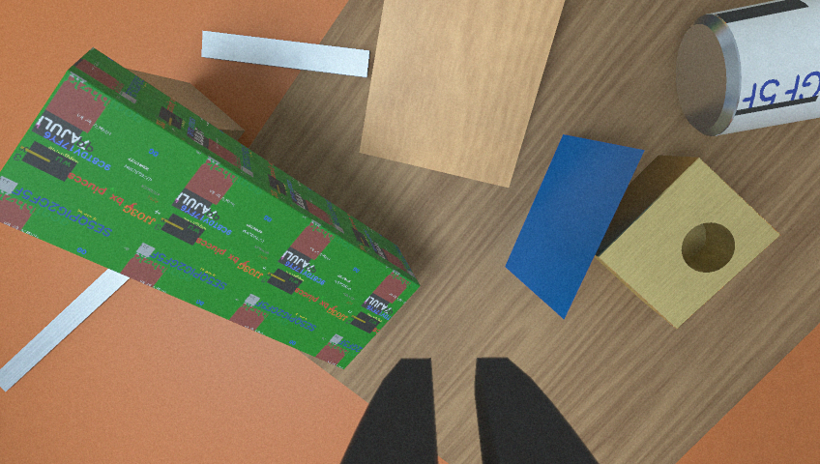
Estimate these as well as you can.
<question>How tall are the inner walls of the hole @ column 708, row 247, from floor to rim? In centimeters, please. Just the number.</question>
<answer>3.2</answer>
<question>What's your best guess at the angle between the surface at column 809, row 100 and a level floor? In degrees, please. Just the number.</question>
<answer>41</answer>
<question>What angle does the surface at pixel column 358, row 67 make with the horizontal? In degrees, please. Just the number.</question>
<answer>0</answer>
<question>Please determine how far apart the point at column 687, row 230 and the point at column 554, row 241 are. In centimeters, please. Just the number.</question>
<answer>7.0</answer>
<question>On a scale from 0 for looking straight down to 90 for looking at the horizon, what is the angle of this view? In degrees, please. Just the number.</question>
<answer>11</answer>
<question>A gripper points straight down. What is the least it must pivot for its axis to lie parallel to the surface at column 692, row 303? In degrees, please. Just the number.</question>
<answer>90</answer>
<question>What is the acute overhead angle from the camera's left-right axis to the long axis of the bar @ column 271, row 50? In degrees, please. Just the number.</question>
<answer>7</answer>
